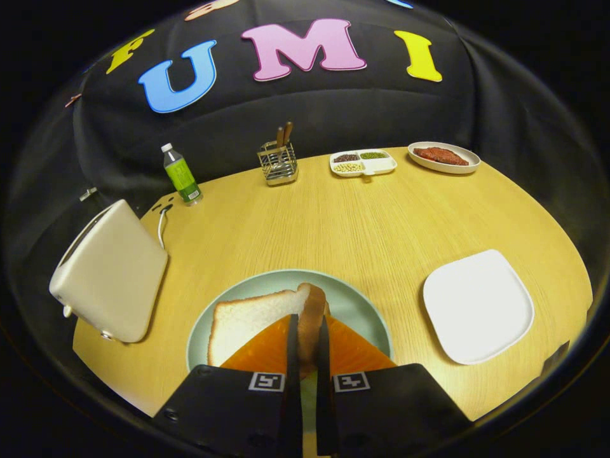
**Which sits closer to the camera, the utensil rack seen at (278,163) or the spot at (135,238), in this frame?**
spot at (135,238)

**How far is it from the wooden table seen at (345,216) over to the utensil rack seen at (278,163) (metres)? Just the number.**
0.240

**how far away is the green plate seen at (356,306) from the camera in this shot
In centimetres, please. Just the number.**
19.7

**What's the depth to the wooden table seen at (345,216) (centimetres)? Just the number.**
35.0

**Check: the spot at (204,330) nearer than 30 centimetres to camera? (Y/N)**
Y.

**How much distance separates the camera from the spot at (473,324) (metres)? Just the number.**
0.144

